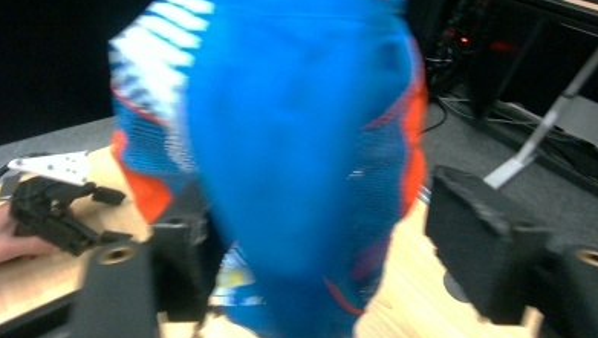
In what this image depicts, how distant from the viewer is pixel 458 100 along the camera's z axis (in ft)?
6.447

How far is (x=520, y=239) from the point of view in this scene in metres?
0.068

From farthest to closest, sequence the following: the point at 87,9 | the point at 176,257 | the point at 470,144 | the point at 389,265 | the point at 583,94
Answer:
the point at 470,144, the point at 583,94, the point at 87,9, the point at 389,265, the point at 176,257

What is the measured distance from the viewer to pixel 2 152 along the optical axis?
4.292 feet

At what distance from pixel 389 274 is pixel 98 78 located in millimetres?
1420

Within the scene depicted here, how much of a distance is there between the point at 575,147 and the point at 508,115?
356mm

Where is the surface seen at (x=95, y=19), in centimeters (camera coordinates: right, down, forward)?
(-75.9, -55.9, 123.6)

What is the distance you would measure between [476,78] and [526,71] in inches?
11.14

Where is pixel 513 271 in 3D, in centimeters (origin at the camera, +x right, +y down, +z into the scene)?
(4.6, 2.2, 7.1)

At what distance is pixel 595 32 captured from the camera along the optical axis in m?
0.826

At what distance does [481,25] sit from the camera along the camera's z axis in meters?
1.752

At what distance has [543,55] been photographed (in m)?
1.748

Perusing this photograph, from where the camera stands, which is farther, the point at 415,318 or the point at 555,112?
the point at 555,112

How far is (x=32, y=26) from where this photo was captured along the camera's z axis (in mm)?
1146

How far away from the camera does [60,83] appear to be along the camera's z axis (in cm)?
130.1

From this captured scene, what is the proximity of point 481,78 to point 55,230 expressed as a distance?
197.0 cm

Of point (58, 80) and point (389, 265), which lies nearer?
point (389, 265)
